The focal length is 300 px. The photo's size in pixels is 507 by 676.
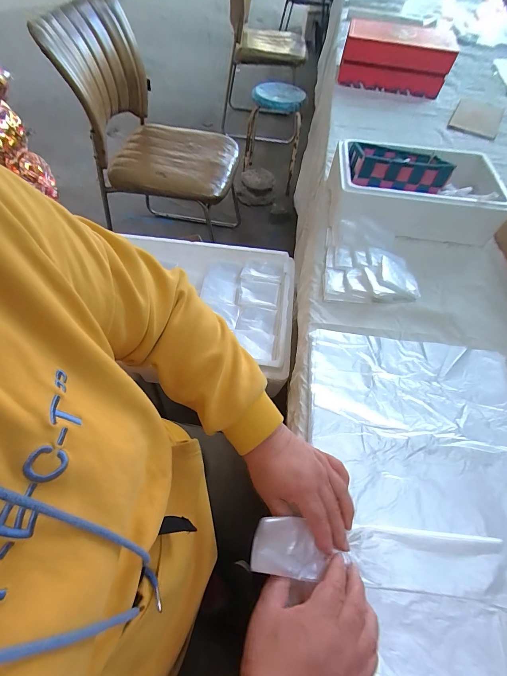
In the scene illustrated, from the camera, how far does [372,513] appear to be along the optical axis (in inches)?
14.10

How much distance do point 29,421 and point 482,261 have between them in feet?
2.517

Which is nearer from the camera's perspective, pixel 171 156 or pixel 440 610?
pixel 440 610

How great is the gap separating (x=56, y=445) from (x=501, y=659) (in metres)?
0.473

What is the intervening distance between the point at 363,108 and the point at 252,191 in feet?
2.238

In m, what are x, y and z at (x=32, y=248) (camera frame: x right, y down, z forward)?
(-0.138, -0.054, 0.180)

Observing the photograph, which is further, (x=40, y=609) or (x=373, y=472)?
(x=373, y=472)

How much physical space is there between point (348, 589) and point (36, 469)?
314 millimetres

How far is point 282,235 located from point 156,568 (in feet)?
4.700

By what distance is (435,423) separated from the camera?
0.428m

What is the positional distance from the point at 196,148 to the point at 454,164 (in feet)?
2.893

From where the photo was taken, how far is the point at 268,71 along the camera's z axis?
171.5cm

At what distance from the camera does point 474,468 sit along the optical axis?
1.306ft

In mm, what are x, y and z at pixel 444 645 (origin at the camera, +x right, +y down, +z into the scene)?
(198, 324, 291)

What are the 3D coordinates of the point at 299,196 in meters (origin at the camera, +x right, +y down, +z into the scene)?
(0.208, -0.670, 1.559)

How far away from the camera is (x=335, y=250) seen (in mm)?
614

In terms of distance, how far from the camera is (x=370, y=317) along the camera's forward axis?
539 mm

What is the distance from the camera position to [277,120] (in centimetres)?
194.4

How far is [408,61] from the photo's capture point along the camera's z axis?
1.005 m

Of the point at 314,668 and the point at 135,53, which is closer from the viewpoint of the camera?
the point at 314,668

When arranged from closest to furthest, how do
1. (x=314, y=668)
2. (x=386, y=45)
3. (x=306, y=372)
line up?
(x=314, y=668), (x=306, y=372), (x=386, y=45)

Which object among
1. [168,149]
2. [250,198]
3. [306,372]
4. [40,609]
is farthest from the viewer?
[250,198]

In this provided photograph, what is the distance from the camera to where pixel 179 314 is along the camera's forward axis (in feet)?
1.078
